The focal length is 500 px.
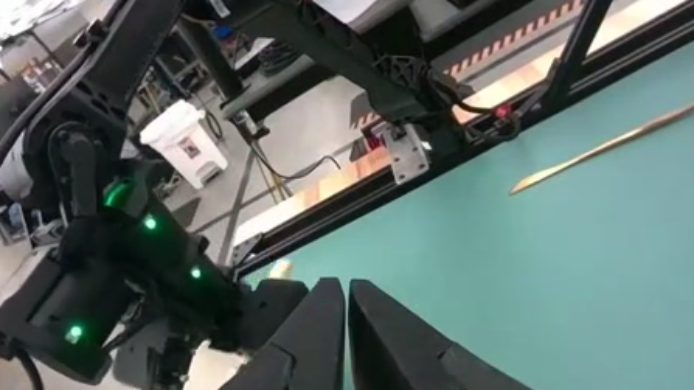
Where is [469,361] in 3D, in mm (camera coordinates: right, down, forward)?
(17, 23, 70)

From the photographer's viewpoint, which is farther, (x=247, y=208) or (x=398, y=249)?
(x=247, y=208)

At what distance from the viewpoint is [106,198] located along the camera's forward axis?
0.994ft

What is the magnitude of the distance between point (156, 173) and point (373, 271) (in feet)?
1.139

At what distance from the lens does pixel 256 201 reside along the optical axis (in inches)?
127.19

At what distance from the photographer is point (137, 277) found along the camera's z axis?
32.5 centimetres

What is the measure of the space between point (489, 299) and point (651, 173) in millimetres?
199

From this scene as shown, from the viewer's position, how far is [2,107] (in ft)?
12.644

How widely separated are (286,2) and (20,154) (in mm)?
266

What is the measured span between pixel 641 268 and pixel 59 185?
452mm

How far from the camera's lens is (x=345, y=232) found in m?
0.724

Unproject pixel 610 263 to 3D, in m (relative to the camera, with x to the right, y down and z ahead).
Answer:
(0.230, 0.060, 0.461)

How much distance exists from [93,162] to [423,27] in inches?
34.36

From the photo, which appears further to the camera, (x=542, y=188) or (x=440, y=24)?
(x=440, y=24)

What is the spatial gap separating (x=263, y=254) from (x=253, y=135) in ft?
1.571

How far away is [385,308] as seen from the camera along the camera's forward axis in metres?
0.089

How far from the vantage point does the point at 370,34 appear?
102.7cm

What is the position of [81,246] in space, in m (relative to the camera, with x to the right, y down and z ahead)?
(-0.162, 0.031, 0.292)

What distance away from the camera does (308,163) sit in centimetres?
321.4

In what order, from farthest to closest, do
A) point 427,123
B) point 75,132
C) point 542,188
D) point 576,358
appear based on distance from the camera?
point 427,123 → point 542,188 → point 576,358 → point 75,132

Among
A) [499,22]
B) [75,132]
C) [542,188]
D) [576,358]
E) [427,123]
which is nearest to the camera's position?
[75,132]

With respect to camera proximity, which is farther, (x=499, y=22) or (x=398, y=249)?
(x=499, y=22)

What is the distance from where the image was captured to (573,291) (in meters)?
0.458
